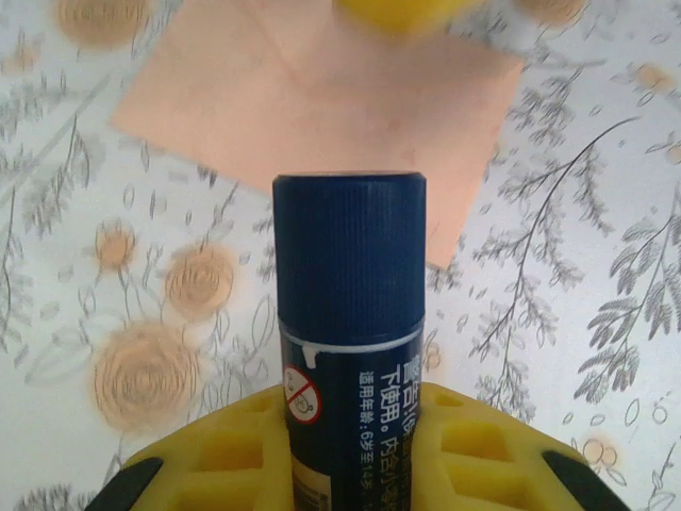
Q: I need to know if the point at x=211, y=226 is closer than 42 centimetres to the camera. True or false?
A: true
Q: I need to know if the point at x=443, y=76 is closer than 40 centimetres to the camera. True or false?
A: true
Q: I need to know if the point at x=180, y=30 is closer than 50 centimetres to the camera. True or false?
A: true
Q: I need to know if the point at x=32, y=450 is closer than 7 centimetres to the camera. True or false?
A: false
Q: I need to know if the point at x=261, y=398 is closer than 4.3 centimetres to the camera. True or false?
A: false
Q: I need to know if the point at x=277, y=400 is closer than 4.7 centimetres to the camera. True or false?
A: false
